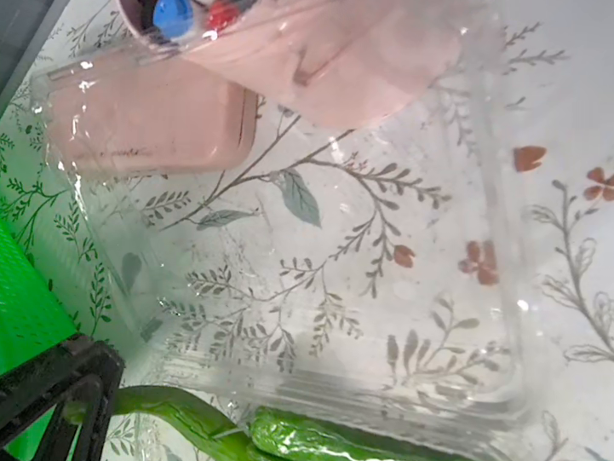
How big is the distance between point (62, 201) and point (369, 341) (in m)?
0.254

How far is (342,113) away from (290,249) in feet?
0.228

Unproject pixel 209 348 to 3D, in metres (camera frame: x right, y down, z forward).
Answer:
(-0.057, 0.063, 0.320)

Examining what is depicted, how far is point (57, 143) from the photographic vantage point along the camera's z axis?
36.4 centimetres

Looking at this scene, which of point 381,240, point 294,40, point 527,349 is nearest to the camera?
point 294,40

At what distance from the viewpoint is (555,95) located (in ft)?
0.820

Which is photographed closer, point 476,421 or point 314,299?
point 476,421

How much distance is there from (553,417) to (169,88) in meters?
0.230

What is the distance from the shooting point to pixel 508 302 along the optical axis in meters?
0.249

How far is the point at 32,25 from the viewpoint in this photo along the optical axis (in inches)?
18.74

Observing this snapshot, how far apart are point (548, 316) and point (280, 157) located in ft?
0.459

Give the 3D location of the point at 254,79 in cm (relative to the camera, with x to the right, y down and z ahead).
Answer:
(-2.2, -5.2, 22.1)

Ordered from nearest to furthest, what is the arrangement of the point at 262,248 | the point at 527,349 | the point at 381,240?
the point at 527,349, the point at 381,240, the point at 262,248

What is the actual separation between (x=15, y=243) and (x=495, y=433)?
13.45 inches

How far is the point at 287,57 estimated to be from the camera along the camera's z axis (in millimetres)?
204

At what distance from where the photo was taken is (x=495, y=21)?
264 mm

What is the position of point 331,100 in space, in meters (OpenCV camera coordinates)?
(0.007, -0.049, 0.249)

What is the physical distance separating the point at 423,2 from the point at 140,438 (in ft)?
0.875

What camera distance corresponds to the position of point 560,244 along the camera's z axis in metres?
0.243

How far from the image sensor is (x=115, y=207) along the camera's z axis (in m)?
0.373

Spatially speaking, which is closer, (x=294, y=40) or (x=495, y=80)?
(x=294, y=40)

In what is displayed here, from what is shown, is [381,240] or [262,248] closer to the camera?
[381,240]

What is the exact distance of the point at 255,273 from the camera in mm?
310
